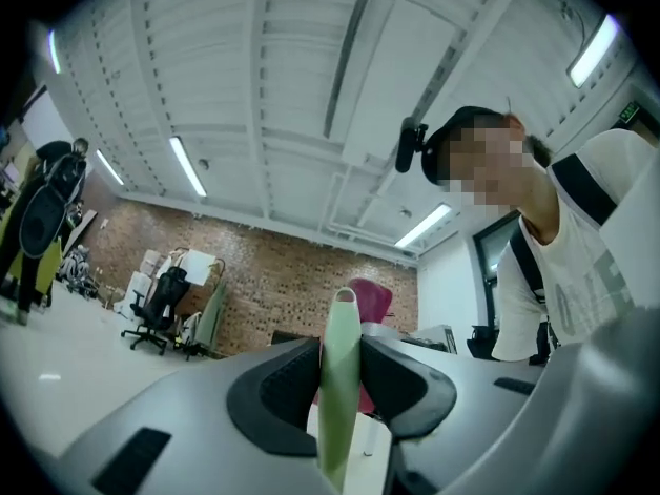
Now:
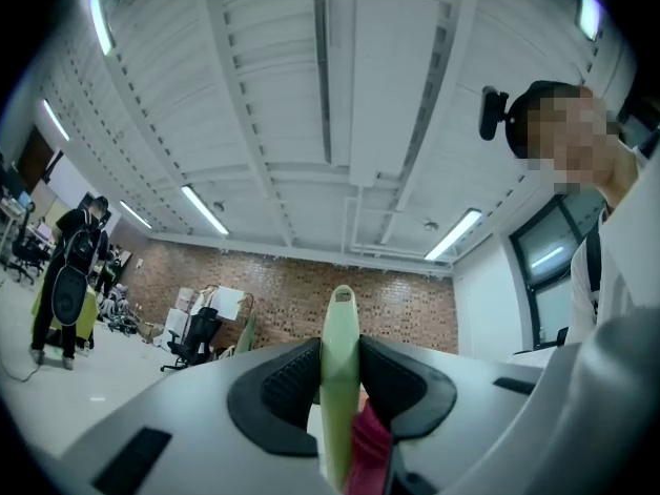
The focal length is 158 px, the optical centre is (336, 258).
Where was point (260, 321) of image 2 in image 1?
[228, 289]
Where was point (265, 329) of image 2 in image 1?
[233, 298]
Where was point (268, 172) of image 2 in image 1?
[262, 138]
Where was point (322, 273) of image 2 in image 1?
[296, 248]
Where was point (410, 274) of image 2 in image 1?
[379, 260]
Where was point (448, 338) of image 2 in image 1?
[409, 322]
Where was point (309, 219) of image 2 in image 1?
[292, 192]
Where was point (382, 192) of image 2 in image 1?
[366, 177]
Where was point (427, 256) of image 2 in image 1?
[396, 244]
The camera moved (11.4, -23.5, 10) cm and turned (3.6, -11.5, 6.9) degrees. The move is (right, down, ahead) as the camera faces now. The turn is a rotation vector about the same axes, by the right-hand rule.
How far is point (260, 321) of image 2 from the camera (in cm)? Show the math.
Same point in image 1: (228, 289)
Lens distortion: too large to triangulate
Depth ≈ 256.6 cm
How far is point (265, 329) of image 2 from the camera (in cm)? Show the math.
Same point in image 1: (233, 298)
Lens distortion: too large to triangulate
Depth ≈ 250.5 cm
